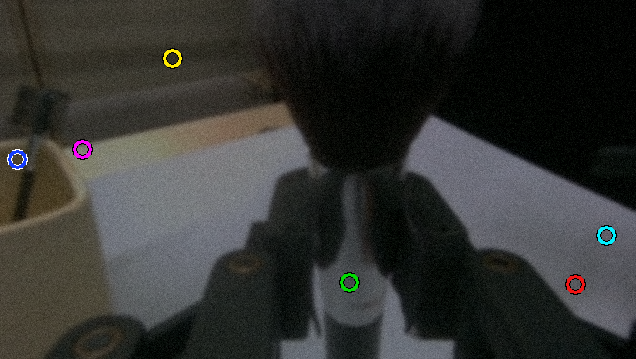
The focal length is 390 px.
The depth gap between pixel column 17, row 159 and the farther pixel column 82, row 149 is 224mm.
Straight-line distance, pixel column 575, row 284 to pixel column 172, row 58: 1540mm.
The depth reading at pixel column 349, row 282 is 94mm.
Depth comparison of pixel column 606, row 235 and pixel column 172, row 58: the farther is pixel column 172, row 58.
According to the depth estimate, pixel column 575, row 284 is 361mm from the camera.
